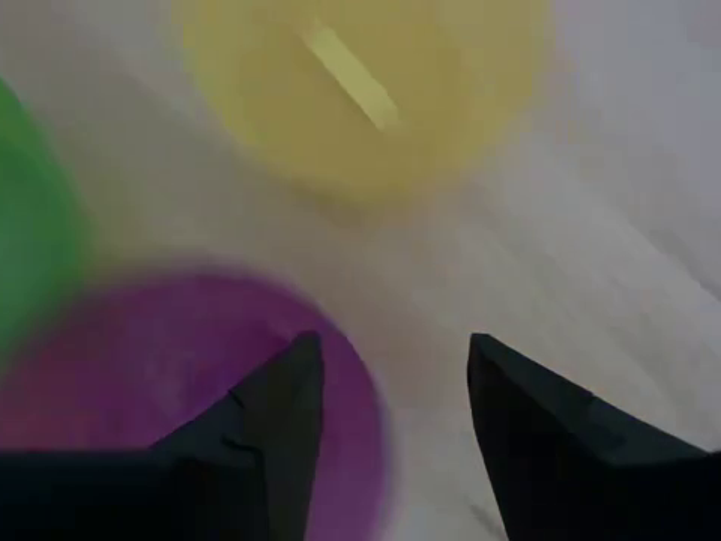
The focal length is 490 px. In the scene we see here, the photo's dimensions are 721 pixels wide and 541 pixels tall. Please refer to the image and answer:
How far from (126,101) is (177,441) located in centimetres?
17.9

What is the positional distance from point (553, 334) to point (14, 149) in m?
0.23

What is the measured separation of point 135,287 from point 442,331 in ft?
0.41

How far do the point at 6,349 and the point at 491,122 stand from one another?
219 millimetres

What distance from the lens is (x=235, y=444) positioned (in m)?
0.06

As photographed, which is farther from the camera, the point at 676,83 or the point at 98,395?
the point at 676,83

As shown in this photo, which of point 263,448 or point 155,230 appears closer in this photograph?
point 263,448

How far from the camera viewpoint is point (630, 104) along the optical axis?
0.23m

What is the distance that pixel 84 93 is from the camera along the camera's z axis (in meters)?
0.20

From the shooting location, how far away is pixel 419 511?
192 mm

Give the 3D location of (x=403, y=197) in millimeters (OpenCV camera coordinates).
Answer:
(18, -31, 207)

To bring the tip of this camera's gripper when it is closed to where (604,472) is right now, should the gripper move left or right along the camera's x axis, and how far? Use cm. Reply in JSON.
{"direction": "right", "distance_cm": 2.2}

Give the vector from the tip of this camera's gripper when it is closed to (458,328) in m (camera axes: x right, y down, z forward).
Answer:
(0.035, 0.005, 0.095)

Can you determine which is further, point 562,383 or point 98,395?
point 98,395

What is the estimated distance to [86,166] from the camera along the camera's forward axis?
0.19 meters

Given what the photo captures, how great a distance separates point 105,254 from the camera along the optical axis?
18.8 centimetres

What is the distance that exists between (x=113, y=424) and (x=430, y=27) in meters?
0.21

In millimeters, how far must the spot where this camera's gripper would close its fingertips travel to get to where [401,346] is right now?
92

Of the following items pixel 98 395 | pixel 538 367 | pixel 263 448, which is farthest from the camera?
pixel 98 395

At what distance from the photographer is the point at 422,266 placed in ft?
0.67

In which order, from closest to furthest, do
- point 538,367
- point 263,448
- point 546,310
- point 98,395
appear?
point 263,448, point 538,367, point 98,395, point 546,310

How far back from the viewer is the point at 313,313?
0.20m

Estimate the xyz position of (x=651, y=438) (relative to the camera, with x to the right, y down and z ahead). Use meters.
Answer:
(0.036, 0.021, 0.062)

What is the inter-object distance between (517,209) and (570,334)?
2.27 inches

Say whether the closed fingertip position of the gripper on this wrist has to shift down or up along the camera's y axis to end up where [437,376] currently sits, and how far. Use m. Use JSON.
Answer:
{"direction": "down", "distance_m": 0.024}

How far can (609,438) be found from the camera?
0.06 m

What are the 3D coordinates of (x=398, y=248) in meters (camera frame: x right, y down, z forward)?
(0.016, -0.009, 0.205)
